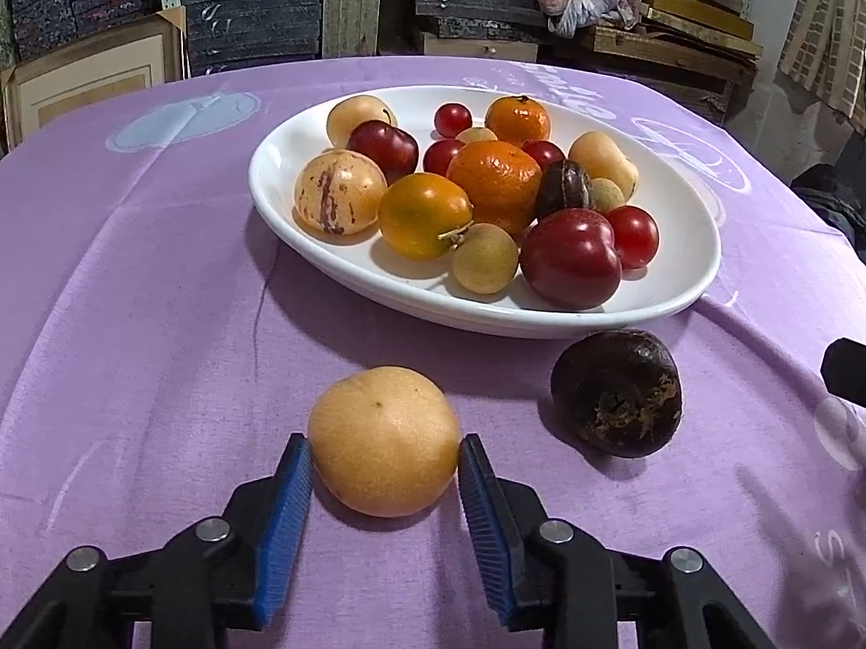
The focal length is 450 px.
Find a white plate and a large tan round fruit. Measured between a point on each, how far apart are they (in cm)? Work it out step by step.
White plate: pixel (661, 196), depth ≈ 23.6 cm
Large tan round fruit: pixel (385, 433), depth ≈ 11.8 cm
Difference in the image plane ≈ 20.7 cm
Depth difference = 23.6 - 11.8 = 11.8 cm
Distance = √(difference in the image plane² + depth difference²) = √(20.7² + 11.8²) = 23.8 cm
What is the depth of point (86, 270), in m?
0.214
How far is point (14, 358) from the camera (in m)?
0.169
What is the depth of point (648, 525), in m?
0.124
